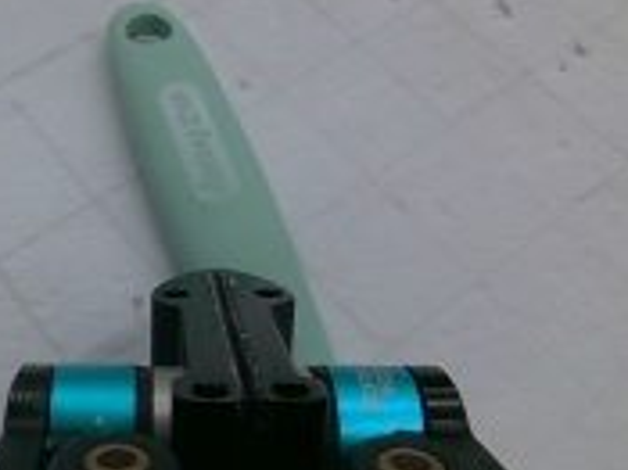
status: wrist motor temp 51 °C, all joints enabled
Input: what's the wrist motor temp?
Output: The wrist motor is at 51 °C.
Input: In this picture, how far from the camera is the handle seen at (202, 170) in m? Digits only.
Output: 0.126
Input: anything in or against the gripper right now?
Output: It looks to be holding or touching a pale green handle, though the contact point is hidden behind the jaws.
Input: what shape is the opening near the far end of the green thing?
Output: It's a rounded, oval-looking hole.
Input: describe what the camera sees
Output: A black gripper with bright blue metallic parts is at the bottom of the frame, with a pale green handle extending beyond it over a whitish surface marked with faint lines and dark specks.
